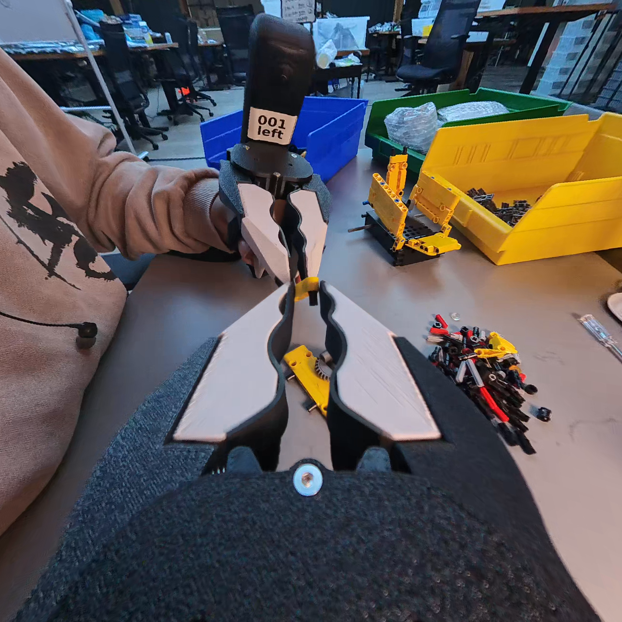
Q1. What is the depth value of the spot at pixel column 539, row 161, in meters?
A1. Roughly 0.430 meters

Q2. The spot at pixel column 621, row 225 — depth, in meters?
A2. Roughly 0.297 meters

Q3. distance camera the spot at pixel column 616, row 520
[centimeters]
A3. Roughly 15.5 centimeters

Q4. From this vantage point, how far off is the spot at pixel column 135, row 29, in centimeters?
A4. Roughly 332.2 centimeters

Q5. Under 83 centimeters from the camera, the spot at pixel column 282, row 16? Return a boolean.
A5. False

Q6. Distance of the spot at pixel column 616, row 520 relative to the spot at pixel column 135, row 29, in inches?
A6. Roughly 214.1 inches

